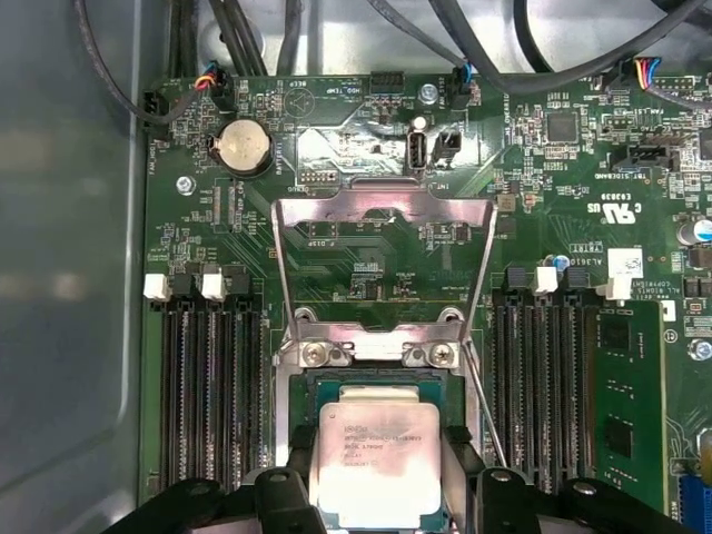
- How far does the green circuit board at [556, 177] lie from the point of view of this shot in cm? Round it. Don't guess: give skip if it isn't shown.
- 17cm
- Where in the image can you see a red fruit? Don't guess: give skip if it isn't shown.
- skip
